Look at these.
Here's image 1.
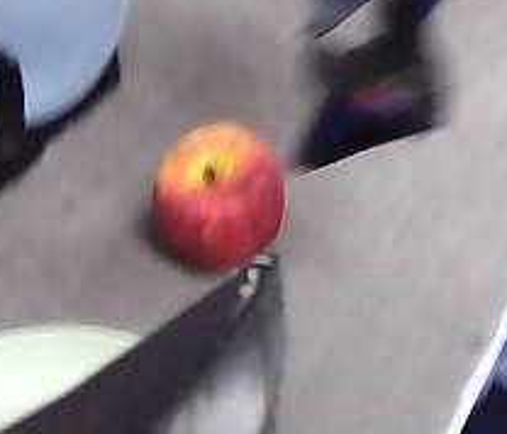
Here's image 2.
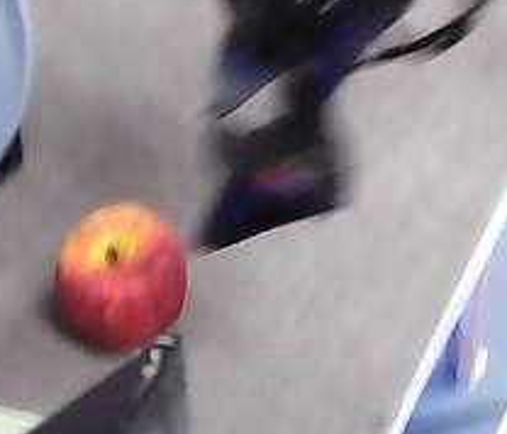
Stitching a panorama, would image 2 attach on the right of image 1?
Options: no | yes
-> yes
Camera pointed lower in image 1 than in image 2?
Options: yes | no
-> yes
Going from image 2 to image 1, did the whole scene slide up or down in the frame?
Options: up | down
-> up
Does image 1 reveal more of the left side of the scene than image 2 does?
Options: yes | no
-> yes
